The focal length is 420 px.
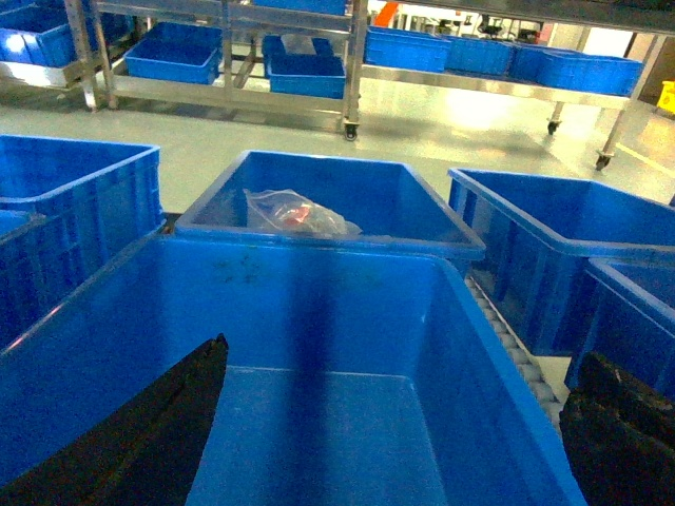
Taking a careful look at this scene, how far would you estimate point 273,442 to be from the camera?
0.406m

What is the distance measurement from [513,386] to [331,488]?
0.644 feet

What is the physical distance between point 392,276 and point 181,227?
229mm

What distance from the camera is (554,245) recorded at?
50.7 cm

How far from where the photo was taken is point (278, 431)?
41.8 cm

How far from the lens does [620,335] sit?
0.442 meters

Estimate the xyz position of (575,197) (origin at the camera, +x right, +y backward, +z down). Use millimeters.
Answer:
(516, -939, -147)

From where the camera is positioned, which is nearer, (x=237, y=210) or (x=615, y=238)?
(x=237, y=210)

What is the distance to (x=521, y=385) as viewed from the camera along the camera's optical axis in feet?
0.868

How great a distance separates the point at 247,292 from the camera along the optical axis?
454 millimetres

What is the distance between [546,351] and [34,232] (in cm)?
62.6

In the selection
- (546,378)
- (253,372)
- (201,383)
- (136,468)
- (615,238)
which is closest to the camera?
(136,468)

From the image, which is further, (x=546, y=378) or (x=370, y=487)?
(x=546, y=378)

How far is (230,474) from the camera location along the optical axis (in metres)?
0.371

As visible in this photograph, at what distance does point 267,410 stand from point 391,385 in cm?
14.2

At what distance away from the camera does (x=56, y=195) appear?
511 millimetres

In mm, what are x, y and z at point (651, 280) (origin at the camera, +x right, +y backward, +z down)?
(366, -501, 21)
